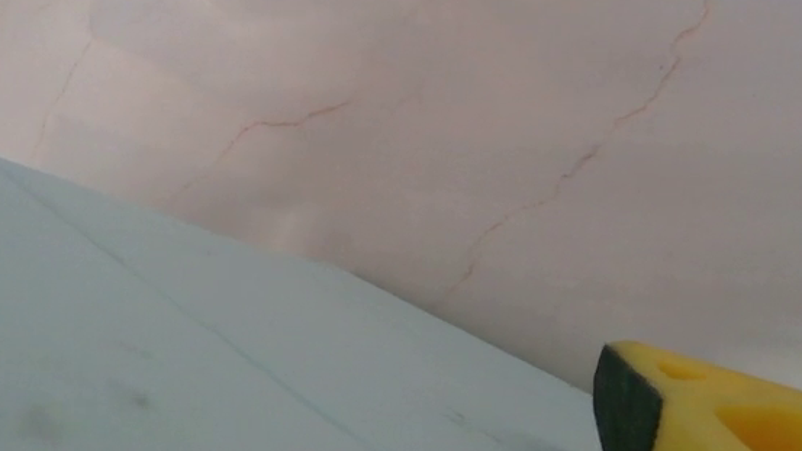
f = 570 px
**Question:** Left or right of the gripper: the thin brown crack near (474, 251)?
**Answer:** right

